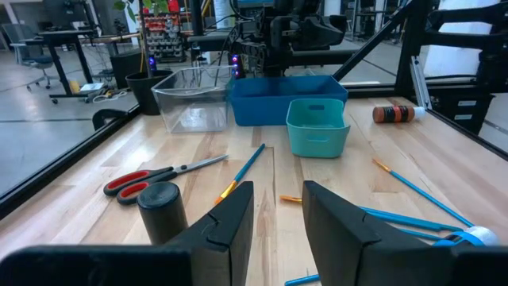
Measured from the camera, the scissors near (135, 182) is 39 cm away.
To bring the tool in line with the scissors near (135, 182), nudge it left.
